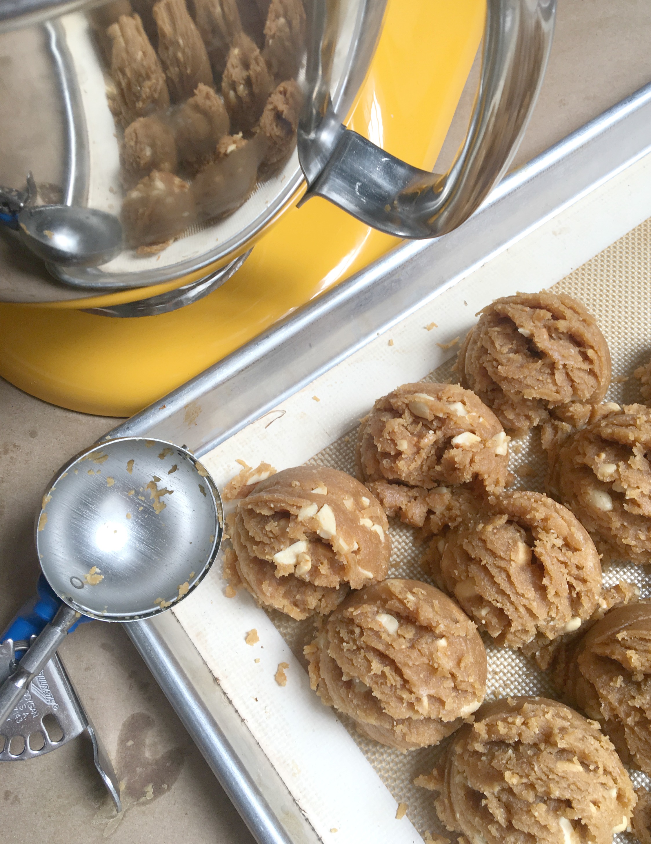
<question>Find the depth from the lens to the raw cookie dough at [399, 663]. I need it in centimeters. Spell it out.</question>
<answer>Thirty-one centimetres.</answer>
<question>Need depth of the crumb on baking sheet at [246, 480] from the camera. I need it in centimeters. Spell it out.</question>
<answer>Thirty-five centimetres.</answer>
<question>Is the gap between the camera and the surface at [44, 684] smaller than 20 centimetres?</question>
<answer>No.</answer>
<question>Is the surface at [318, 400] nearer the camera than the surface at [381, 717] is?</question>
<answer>No.</answer>
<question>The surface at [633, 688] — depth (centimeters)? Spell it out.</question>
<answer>Thirty-two centimetres.</answer>
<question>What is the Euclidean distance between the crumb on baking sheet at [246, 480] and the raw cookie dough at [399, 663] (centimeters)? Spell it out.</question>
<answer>Nine centimetres.</answer>
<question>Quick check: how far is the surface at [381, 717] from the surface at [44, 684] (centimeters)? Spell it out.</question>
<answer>Eleven centimetres.</answer>
